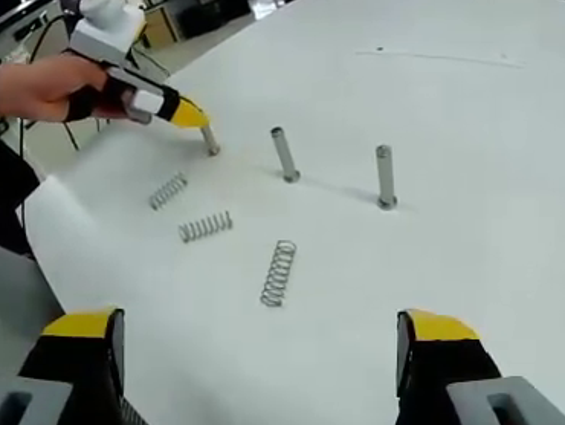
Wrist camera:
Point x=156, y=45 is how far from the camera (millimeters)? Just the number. 4416
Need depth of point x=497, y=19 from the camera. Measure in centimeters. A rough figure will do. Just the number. 49
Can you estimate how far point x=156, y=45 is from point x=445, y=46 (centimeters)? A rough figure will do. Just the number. 518
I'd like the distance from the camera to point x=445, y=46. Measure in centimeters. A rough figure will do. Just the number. 44
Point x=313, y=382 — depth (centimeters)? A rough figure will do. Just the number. 19
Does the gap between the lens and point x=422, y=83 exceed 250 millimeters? yes
